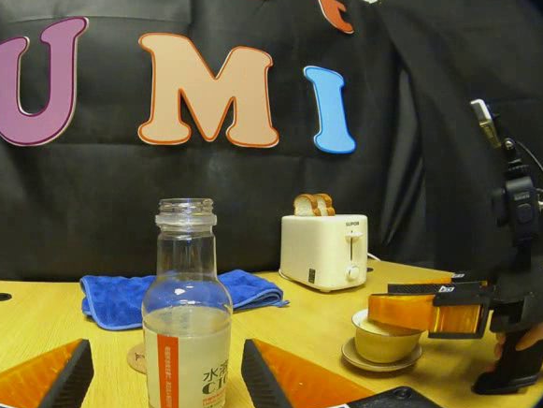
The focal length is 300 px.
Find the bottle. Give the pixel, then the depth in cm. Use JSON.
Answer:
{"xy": [187, 323], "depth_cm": 15.2}

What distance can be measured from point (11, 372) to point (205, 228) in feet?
0.451

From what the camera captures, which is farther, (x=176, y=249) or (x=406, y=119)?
(x=406, y=119)

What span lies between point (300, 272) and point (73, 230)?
19.19 inches

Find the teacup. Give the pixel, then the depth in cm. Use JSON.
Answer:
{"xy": [384, 341], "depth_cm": 23.6}

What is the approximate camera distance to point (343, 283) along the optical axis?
1.802 feet

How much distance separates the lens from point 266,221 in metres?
0.704

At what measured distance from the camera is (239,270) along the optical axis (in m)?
0.556

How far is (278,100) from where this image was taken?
2.370ft

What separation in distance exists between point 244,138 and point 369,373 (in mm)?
578

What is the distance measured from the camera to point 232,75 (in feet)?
2.146

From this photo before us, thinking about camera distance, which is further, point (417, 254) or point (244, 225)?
point (417, 254)

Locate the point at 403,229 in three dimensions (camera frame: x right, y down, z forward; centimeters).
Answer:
(42.2, 8.2, 87.7)

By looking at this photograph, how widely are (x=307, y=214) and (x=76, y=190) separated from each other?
1.608ft

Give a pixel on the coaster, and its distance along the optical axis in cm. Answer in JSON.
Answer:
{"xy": [136, 358], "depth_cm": 24.9}

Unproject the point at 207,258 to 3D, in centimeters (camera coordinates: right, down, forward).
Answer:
(-3.7, 3.7, 17.4)

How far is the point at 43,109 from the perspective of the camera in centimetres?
44.8

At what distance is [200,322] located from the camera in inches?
6.13

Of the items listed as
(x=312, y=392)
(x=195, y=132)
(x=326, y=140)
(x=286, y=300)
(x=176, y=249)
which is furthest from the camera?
(x=326, y=140)

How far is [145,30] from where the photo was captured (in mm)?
549
